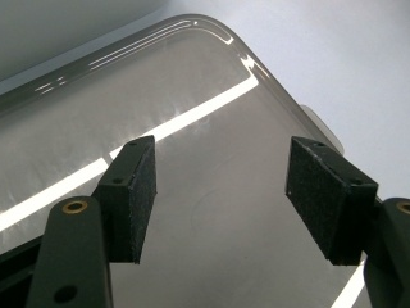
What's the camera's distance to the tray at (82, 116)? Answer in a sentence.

Looking through the camera, the tray at (82, 116) is about 15 cm away.

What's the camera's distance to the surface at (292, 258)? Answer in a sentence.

Looking through the camera, the surface at (292, 258) is about 15 cm away.

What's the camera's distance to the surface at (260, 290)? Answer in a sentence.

Looking through the camera, the surface at (260, 290) is about 14 cm away.

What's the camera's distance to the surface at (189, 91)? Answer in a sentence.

Looking through the camera, the surface at (189, 91) is about 17 cm away.

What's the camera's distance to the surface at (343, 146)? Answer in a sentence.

Looking through the camera, the surface at (343, 146) is about 19 cm away.

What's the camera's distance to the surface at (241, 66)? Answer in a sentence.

Looking through the camera, the surface at (241, 66) is about 19 cm away.

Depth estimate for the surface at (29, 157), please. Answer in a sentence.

The depth of the surface at (29, 157) is 13 cm.

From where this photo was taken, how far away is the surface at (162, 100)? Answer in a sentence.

The z-distance from the camera to the surface at (162, 100) is 16 cm.

